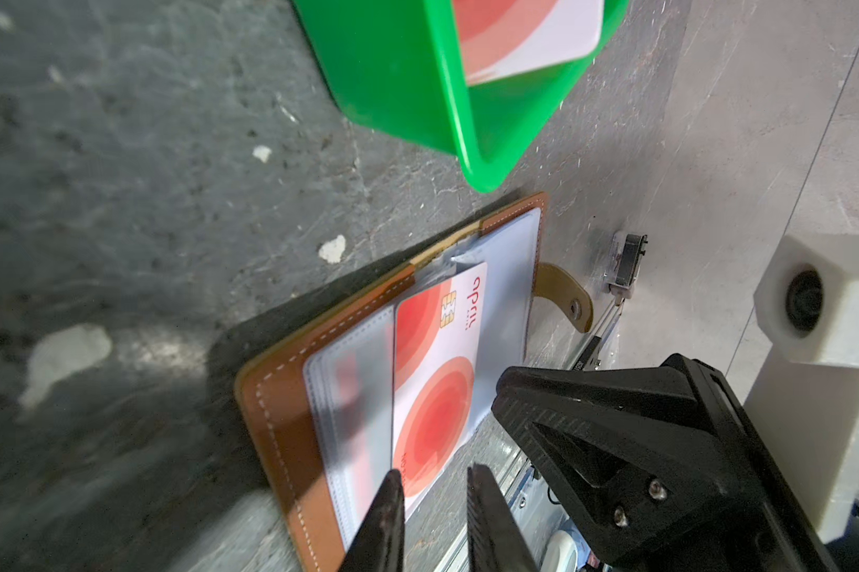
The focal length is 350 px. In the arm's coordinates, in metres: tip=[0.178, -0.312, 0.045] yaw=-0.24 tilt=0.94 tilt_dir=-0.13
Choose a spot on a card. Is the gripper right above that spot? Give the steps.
Card: at (438, 318)
Spot straight below the gripper: (367, 447)
Error right in the image ≈ 0.033 m
Error up in the image ≈ 0.030 m
Image right, in the arm's axes = (cos(yaw), sin(yaw)) = (cos(-0.24), sin(-0.24)) = (0.971, -0.238)
Image up, in the arm's axes = (-sin(yaw), cos(yaw)) = (0.238, 0.971)
Move = error right × image right + error up × image up = 0.033 × (0.971, -0.238) + 0.030 × (0.238, 0.971) = (0.039, 0.021) m
New position = tip + move = (0.178, -0.312) + (0.039, 0.021) = (0.217, -0.291) m
Length of the move = √(0.039² + 0.021²) = 0.044 m
Lined up (within 0.02 m)? 0.044 ≥ 0.02, so no
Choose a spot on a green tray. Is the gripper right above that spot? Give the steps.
Green tray: at (382, 36)
Spot straight below the gripper: (367, 447)
Error right in the image ≈ -0.008 m, ignoring height (the point only appears right of the landing spot because of the viewpoint)
Error up in the image ≈ 0.096 m
Image right, in the arm's axes = (cos(yaw), sin(yaw)) = (cos(-0.24), sin(-0.24)) = (0.971, -0.238)
Image up, in the arm's axes = (-sin(yaw), cos(yaw)) = (0.238, 0.971)
Move = error right × image right + error up × image up = -0.008 × (0.971, -0.238) + 0.096 × (0.238, 0.971) = (0.015, 0.095) m
New position = tip + move = (0.178, -0.312) + (0.015, 0.095) = (0.193, -0.217) m
Length of the move = √(0.015² + 0.095²) = 0.096 m
Lined up (within 0.02 m)? 0.096 ≥ 0.02, so no
